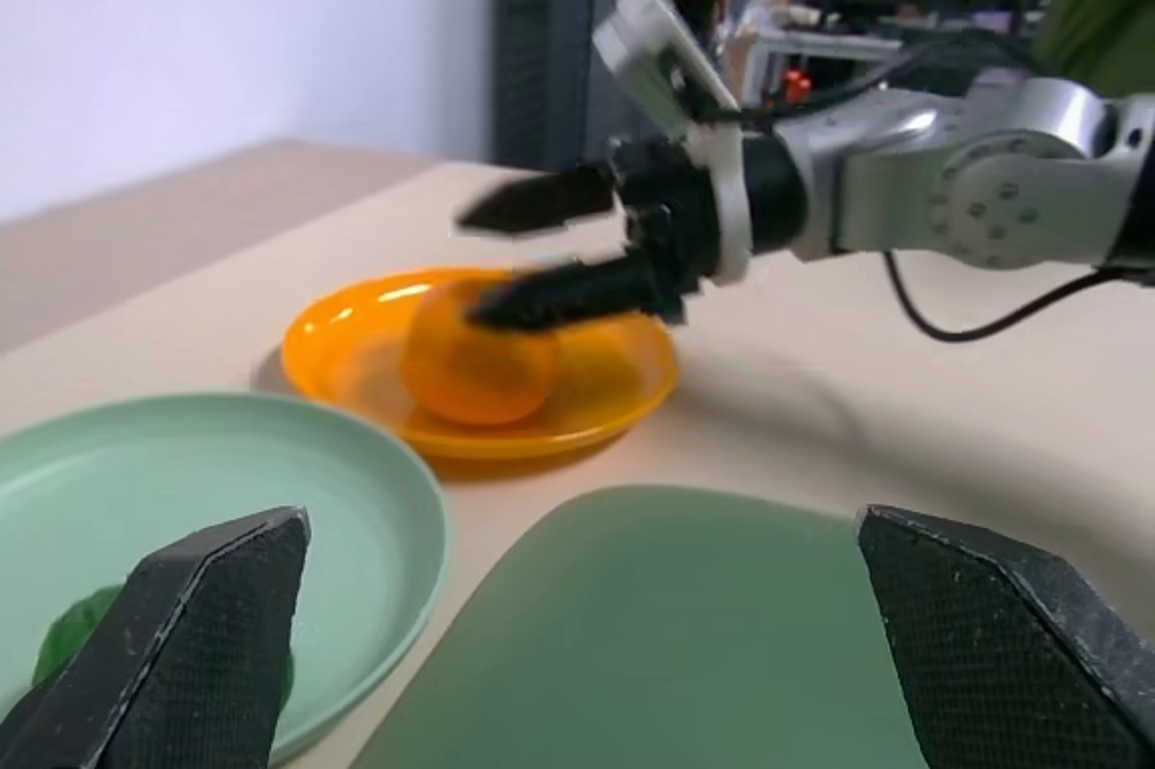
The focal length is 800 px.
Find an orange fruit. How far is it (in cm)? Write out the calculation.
Position in the image: (475, 376)
Edges: (412, 318), (538, 408)
Apparent size = √((538 - 412)² + (408 - 318)²) = 155 px
True size ≈ 7.0 cm
Distance from the camera = focal length · true size / apparent size = 800 · 7.0 / 155 = 36.1 cm
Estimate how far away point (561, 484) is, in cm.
33.9
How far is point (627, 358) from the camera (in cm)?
40.9
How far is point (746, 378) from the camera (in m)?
0.425
